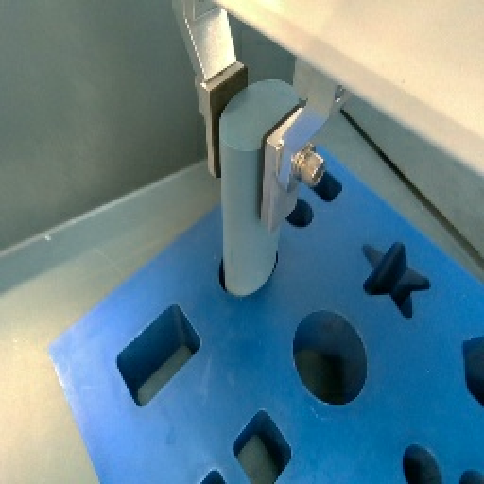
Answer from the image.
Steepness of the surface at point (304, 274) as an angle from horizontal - 1 deg
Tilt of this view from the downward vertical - 37 deg
